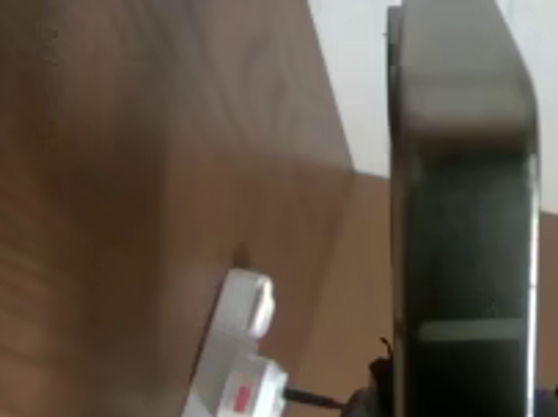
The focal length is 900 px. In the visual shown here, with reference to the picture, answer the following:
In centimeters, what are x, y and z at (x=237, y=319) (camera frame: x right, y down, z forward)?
(-2.4, 7.6, 65.5)

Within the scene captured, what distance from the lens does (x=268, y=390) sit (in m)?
0.64

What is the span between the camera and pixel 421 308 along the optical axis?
0.07 metres

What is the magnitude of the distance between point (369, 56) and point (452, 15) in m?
0.69

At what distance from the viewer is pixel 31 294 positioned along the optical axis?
395 mm

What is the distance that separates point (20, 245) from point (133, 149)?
93 mm

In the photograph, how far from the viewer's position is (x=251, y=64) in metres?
0.60

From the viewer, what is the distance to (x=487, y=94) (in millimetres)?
67

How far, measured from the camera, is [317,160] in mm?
890

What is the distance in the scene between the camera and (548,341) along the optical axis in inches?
40.19

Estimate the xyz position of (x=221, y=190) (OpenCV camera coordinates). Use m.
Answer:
(-0.034, -0.013, 0.612)

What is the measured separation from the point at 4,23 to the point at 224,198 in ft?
1.00

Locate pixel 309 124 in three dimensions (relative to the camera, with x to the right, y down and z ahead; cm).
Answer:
(2.9, -7.5, 80.7)

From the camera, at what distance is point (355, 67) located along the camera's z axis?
31.30 inches

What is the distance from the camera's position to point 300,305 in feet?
3.27

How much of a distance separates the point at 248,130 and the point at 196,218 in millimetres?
85

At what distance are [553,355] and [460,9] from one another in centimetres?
99.0

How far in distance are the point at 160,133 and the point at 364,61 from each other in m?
0.34
